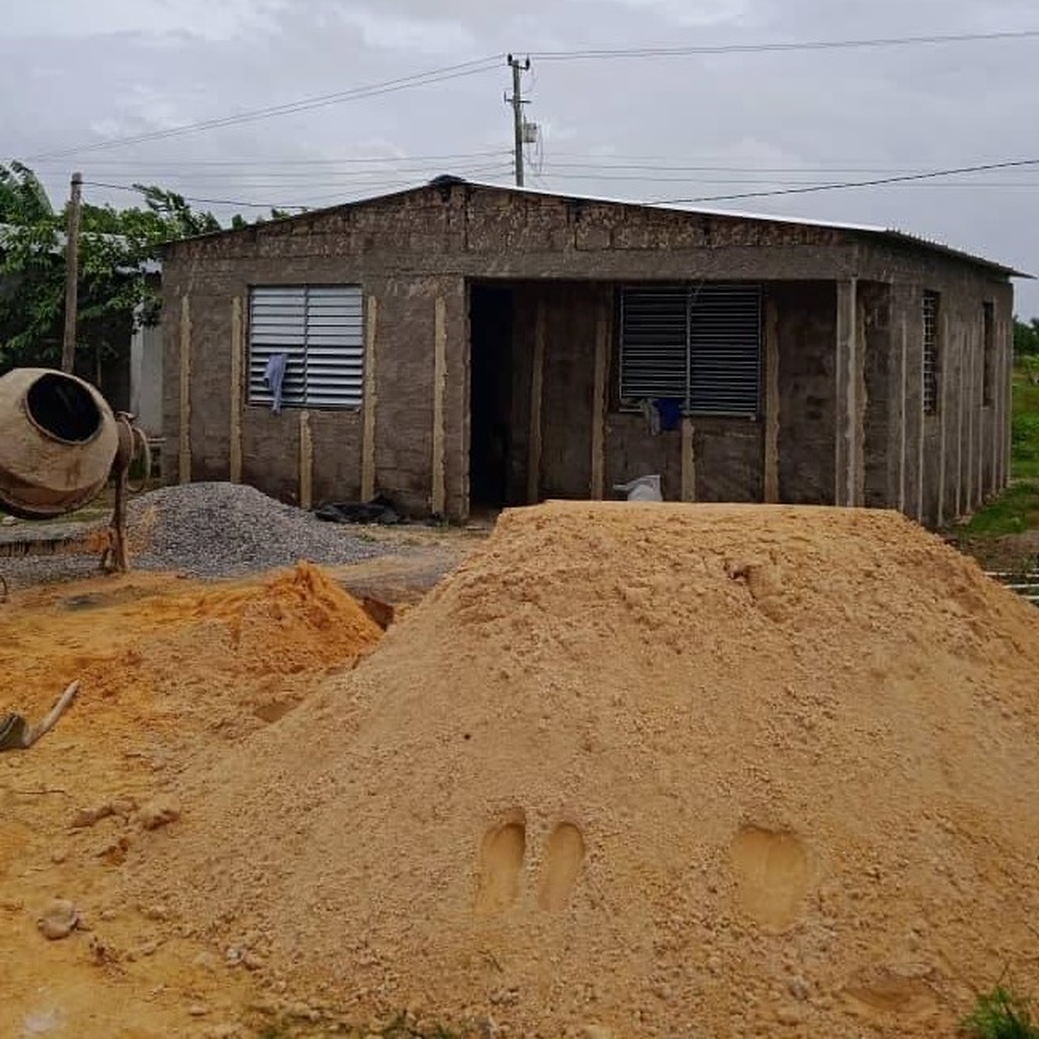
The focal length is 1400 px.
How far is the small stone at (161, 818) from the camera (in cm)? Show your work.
Endpoints: (138, 823), (177, 808)
Actual size ≈ 16.1 cm
Apparent size = √((177 − 138)² + (823 − 808)²) = 42 px
Distance from the camera = focal length × actual size ÷ apparent size = 1400 × 16.1 ÷ 42 = 536.7 cm
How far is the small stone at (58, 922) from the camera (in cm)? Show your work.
Endpoints: (37, 920), (80, 920)
Actual size ≈ 14.8 cm
Apparent size = 80 − 37 = 43 px
Distance from the camera = focal length × actual size ÷ apparent size = 1400 × 14.8 ÷ 43 = 481.9 cm
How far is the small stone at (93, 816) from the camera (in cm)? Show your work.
Endpoints: (71, 823), (115, 812)
Actual size ≈ 19.0 cm
Apparent size = √((115 − 71)² + (823 − 812)²) = 45 px
Distance from the camera = focal length × actual size ÷ apparent size = 1400 × 19.0 ÷ 45 = 591.1 cm
